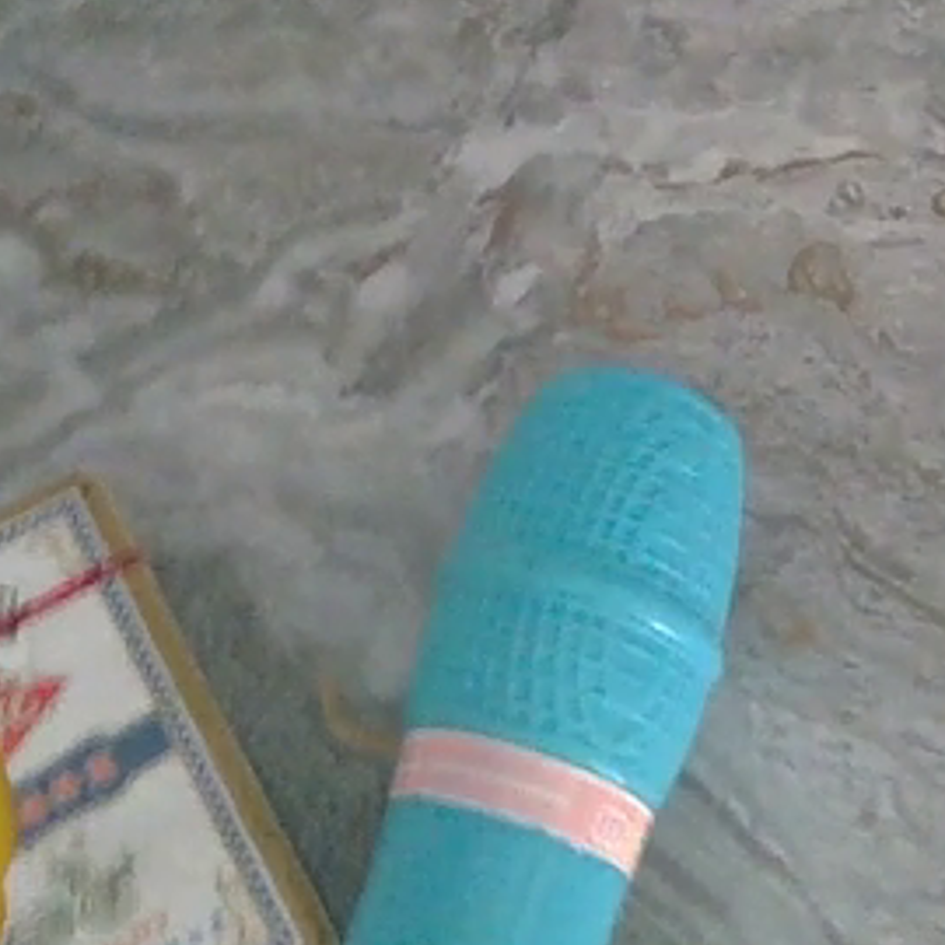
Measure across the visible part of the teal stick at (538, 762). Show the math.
Physical size ≈ 3.7 cm
Edges: (408, 726), (664, 797)
Size in the image = √((664 - 408)² + (797 - 726)²) = 266 px
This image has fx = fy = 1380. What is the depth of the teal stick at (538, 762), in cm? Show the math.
Depth = focal length · physical size / size in the image = 1380 · 3.7 / 266 = 19.2 cm
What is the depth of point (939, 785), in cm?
22.4
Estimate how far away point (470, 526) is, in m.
0.20
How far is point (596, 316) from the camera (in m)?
0.27
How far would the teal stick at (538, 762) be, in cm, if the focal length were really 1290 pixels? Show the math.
Depth = focal length · physical size / size in the image = 1290 · 3.7 / 266 = 17.9 cm
